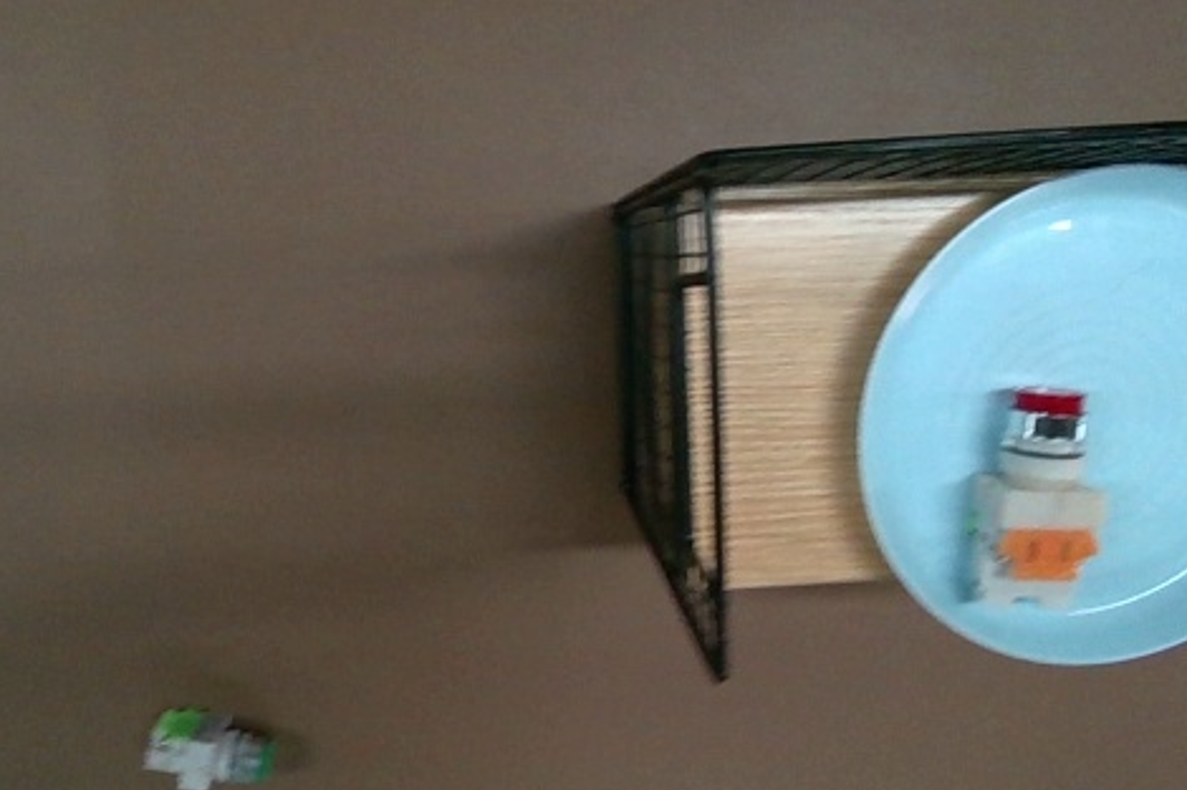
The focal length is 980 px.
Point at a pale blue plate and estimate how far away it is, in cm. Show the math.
Position in the image: (1160, 291)
Endpoints: (1094, 172), (1094, 662)
Size in pixels = 662 - 172 = 490 px
Physical size: about 18.1 cm
Depth = focal length * physical size / size in pixels = 980 * 18.1 / 490 = 36.2 cm
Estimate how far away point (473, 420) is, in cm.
53.4
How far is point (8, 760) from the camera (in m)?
0.575
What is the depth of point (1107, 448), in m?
0.372
